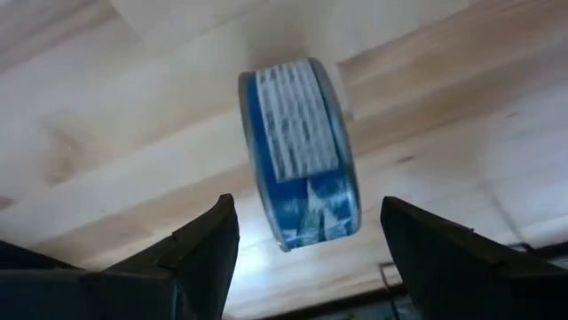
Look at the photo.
Prompt: From the camera's point of view, is the spot at pixel (101, 149) or the spot at pixel (174, 189) farther away?
Response: spot at pixel (174, 189)

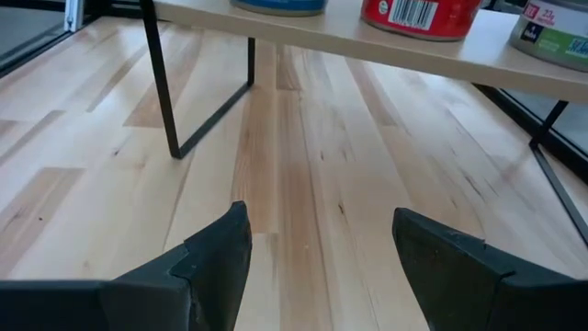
Prompt: From the camera's point of view, is the spot at pixel (293, 274) or the spot at pixel (372, 182) farther away?
Response: spot at pixel (372, 182)

